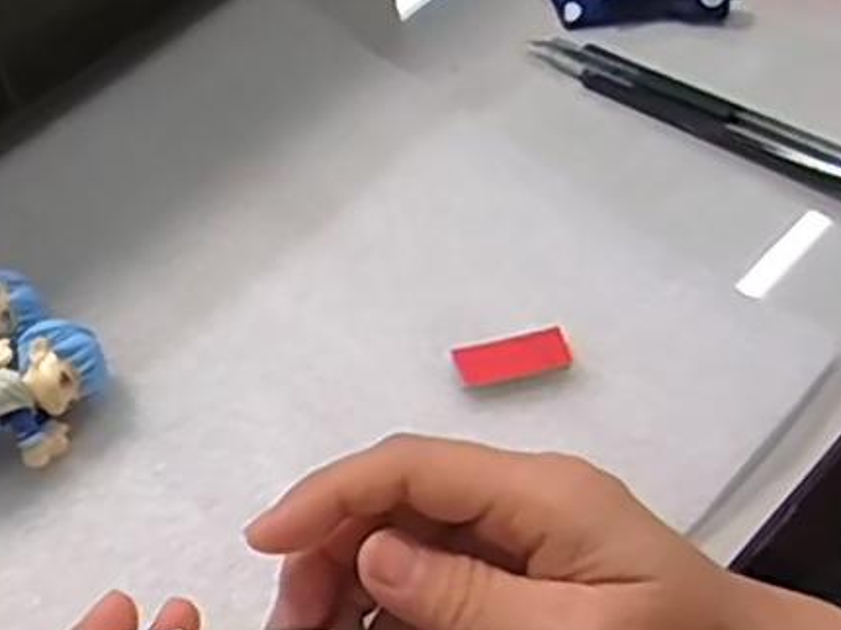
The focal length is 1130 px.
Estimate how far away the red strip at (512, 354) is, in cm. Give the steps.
Edge pixels: (456, 372), (571, 346)
True span ≈ 3.6 cm
Span in pixels = √((571 - 456)² + (372 - 346)²) = 118 px
Depth = focal length × true span / span in pixels = 1130 × 3.6 / 118 = 34.5 cm
